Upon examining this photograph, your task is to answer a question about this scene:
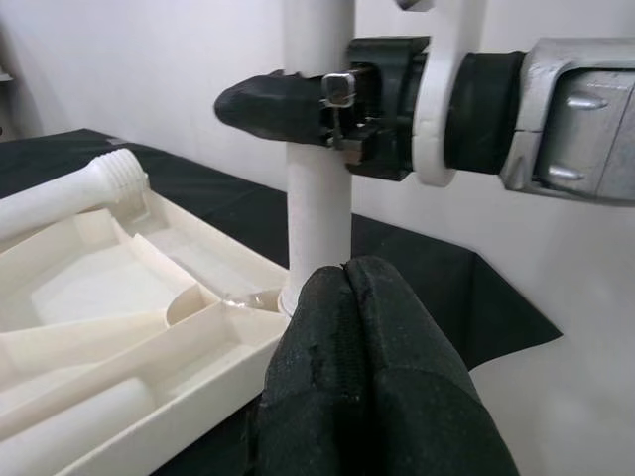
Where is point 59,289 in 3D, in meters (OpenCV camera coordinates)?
(-0.219, 0.042, 0.339)

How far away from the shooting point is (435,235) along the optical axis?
0.407 meters

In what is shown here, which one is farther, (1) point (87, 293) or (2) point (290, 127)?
(1) point (87, 293)

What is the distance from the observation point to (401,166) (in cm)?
16.1

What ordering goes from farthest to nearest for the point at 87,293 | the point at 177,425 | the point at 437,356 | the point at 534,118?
the point at 87,293 > the point at 177,425 > the point at 534,118 > the point at 437,356

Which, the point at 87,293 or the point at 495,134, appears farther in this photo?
the point at 87,293

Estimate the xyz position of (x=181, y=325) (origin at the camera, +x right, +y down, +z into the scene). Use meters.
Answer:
(-0.086, 0.054, 0.251)

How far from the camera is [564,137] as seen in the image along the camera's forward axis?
129 mm

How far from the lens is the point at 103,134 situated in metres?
0.823

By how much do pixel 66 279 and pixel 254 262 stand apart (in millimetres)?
176

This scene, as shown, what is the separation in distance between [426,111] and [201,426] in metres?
0.195

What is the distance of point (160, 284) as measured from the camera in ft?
1.118

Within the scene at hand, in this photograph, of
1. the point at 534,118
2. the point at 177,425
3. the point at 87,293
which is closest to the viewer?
the point at 534,118

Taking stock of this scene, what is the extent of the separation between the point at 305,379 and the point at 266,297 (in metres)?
0.207

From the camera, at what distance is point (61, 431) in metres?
0.207

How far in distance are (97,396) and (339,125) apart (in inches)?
7.66

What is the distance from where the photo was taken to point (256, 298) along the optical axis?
0.266m

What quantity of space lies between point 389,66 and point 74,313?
0.961ft

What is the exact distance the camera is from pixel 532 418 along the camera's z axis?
43.4 cm

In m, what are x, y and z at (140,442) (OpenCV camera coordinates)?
(-0.086, 0.098, 0.193)

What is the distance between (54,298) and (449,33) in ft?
1.128

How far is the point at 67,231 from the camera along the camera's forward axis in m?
0.384

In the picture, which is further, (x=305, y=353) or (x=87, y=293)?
(x=87, y=293)
